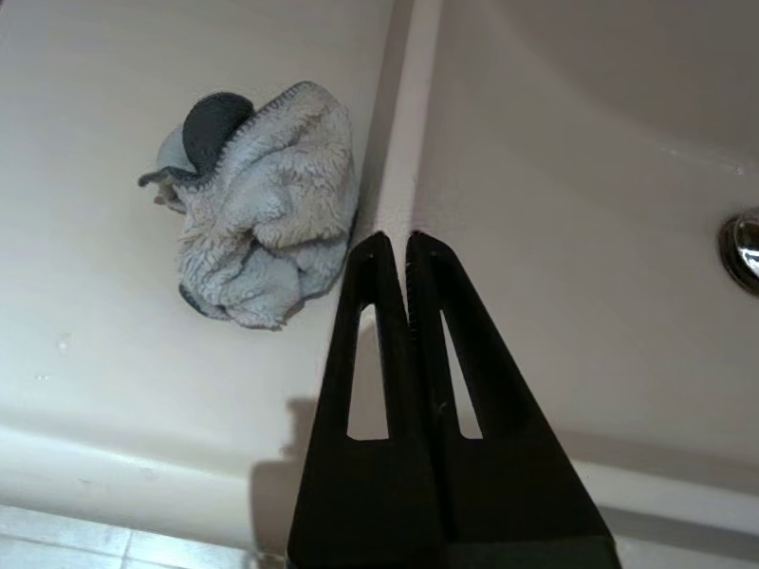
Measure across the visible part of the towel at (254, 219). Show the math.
Physical size ≈ 11.1 cm
Endpoints: (233, 93), (274, 330)
Size in pixels = √((274 - 233)² + (330 - 93)²) = 241 px
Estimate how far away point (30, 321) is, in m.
0.283
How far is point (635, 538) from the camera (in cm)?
26.4
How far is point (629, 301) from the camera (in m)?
0.386
